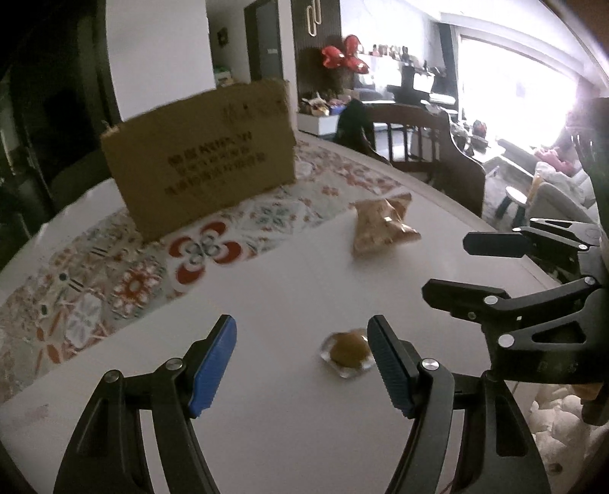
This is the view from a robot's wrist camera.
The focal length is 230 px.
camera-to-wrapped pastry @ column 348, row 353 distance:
5.8 inches
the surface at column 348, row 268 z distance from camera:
8.4 inches
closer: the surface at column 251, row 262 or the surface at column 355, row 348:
the surface at column 355, row 348
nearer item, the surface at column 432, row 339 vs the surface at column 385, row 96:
the surface at column 432, row 339
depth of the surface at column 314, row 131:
85.1 inches
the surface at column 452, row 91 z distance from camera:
105.0 inches
